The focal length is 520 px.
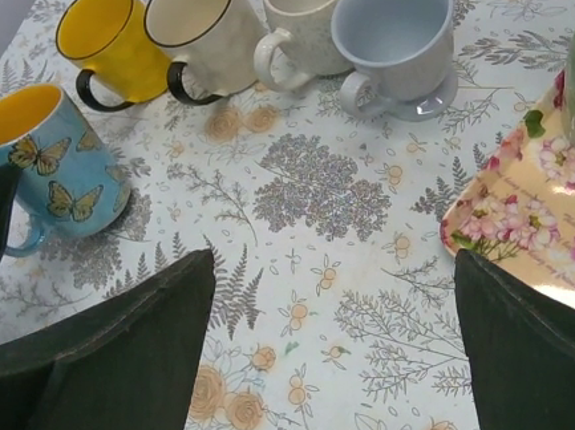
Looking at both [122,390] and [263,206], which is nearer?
[122,390]

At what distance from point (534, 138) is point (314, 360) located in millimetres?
230

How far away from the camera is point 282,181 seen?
450 mm

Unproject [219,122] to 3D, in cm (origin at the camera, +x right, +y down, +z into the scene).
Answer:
(-6.3, -8.8, 50.2)

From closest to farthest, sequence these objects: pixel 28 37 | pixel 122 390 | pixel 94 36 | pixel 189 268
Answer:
pixel 122 390, pixel 189 268, pixel 94 36, pixel 28 37

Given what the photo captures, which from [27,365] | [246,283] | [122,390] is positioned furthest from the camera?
[246,283]

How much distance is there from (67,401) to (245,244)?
36.9 centimetres

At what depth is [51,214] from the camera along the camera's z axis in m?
0.454

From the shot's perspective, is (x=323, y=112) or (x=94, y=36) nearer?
(x=323, y=112)

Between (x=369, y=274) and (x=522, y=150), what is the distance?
0.145 m

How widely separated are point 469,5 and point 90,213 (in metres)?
0.375

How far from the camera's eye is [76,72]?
2.027 ft

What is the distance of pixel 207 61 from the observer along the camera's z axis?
0.450m

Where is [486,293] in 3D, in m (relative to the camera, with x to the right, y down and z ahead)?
(0.045, 0.018, 0.114)

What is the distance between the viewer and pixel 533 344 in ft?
0.287

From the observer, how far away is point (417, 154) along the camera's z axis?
1.332 ft

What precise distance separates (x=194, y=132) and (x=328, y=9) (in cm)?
18.9

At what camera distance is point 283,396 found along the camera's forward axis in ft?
1.266

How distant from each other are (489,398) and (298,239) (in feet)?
1.029

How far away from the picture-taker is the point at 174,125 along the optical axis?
52.5cm

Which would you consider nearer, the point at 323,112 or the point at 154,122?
the point at 323,112

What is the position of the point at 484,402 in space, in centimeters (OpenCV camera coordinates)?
(4.6, 4.4, 11.8)

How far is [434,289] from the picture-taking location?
36.5 cm
